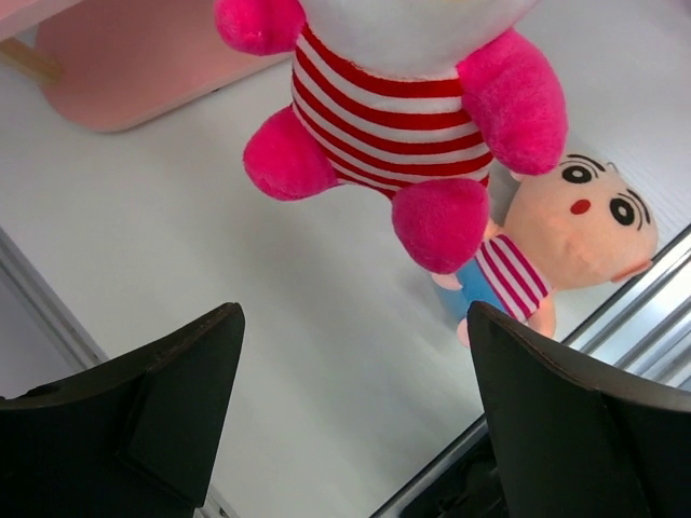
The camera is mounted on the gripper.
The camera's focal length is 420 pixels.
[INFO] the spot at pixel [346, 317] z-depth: 17in
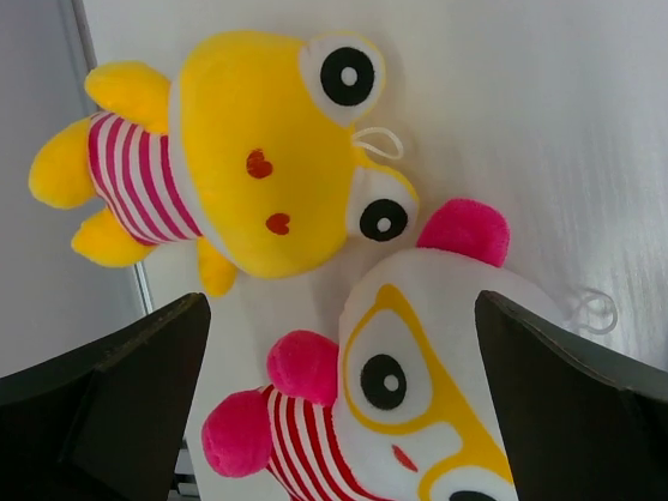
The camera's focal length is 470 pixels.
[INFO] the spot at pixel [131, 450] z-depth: 4in
